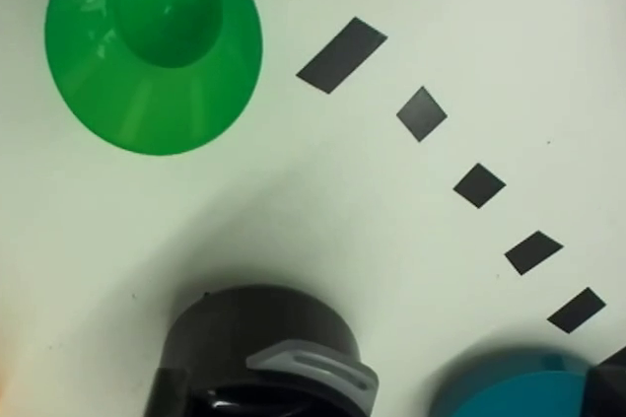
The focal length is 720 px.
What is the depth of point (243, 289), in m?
0.374
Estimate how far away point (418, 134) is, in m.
0.349
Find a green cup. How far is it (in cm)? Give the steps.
Position in the image: (154, 80)
Edge pixels: (45, 48), (262, 48)
Span in the image = 262 − 45 = 217 px
Real span ≈ 7.7 cm
Distance = focal length × real span ÷ span in the image = 720 × 7.7 ÷ 217 = 25.5 cm
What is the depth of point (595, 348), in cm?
41.3
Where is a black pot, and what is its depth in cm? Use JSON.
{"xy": [249, 321], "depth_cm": 34.3}
